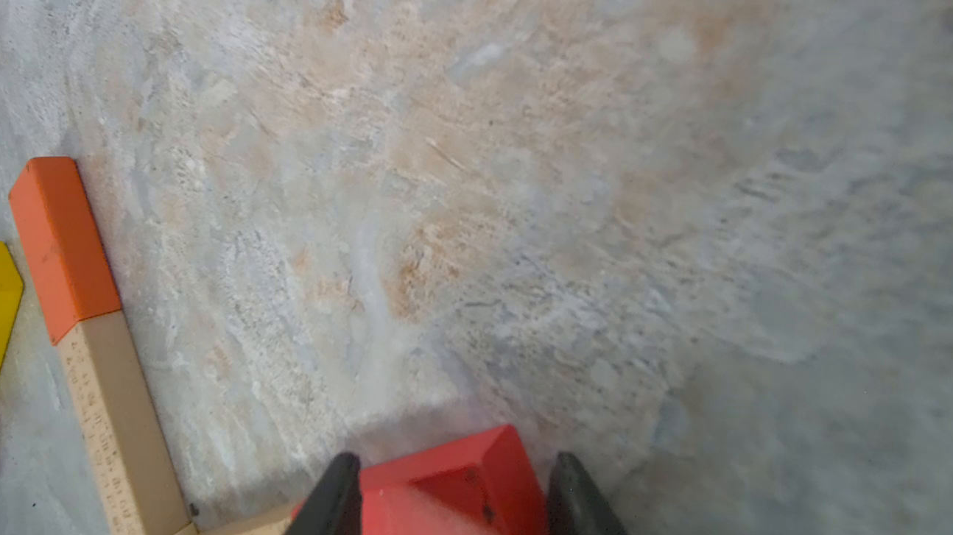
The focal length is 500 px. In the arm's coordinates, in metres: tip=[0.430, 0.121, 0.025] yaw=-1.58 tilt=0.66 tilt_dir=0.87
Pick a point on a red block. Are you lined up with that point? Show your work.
Red block: pixel (442, 530)
Spot straight below the gripper: (462, 482)
Gap right in the picture ~ -0.003 m
Gap up in the picture ~ -0.009 m
Picture right, in the arm's axes = (cos(yaw), sin(yaw)) = (cos(-1.58), sin(-1.58)) = (-0.009, -1.000)
Picture up, in the arm's axes = (-sin(yaw), cos(yaw)) = (1.000, -0.009)
Move = gap right * picture right + gap up * picture up = -0.003 * (-0.009, -1.000) + (-0.009) * (1.000, -0.009) = (-0.009, 0.003) m
Goal = tip + move = (0.430, 0.121) + (-0.009, 0.003) = (0.421, 0.124) m
Length of the move = sqrt((-0.009)**2 + 0.003**2) = 0.009 m
Lined up (within 0.02 m)? 0.009 < 0.02, so yes
